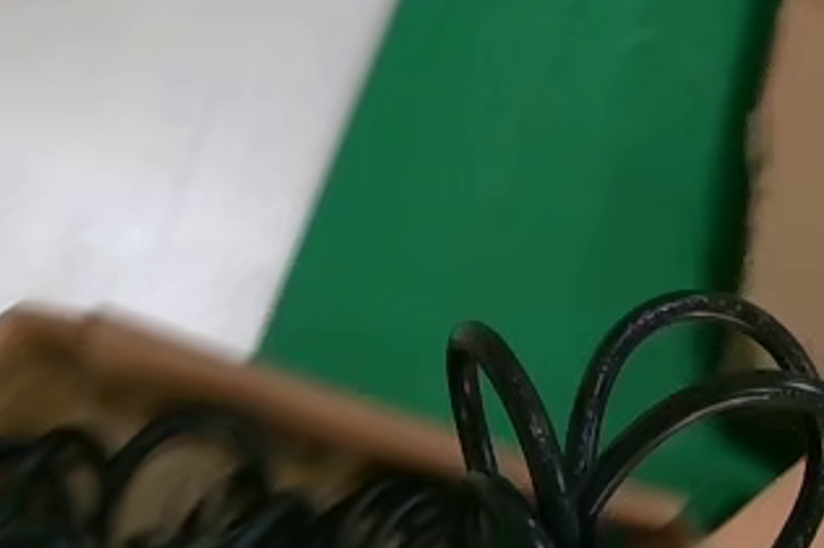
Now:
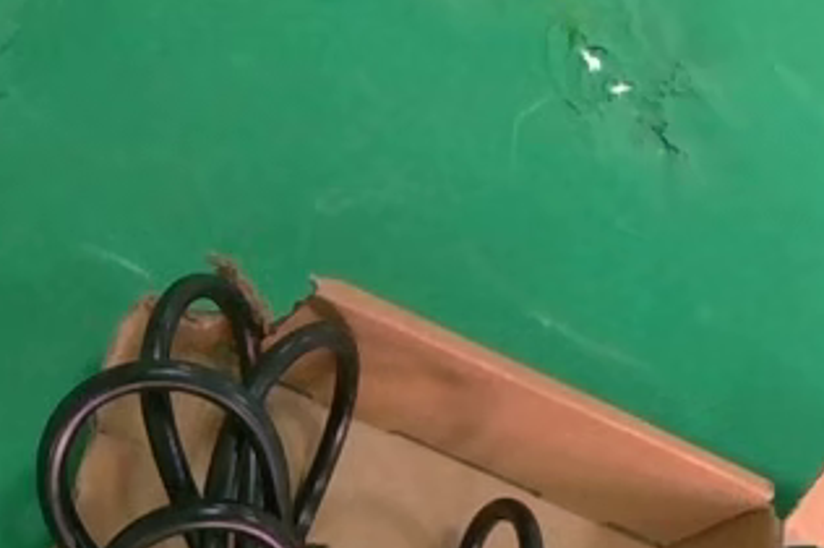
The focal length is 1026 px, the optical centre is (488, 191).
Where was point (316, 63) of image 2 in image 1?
out of view
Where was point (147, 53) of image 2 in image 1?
out of view
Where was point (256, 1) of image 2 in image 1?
out of view
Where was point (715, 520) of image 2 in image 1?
out of view
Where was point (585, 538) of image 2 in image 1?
out of view
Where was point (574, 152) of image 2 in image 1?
out of view
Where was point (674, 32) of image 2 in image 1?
out of view
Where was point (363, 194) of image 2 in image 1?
out of view
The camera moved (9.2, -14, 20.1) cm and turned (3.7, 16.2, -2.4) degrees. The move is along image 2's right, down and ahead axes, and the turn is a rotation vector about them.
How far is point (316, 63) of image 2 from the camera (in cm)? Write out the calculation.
Same point in image 1: out of view, so can't triangulate
Estimated depth: about 36.4 cm
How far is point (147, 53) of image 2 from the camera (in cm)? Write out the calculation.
Same point in image 1: out of view, so can't triangulate
Estimated depth: about 32.5 cm
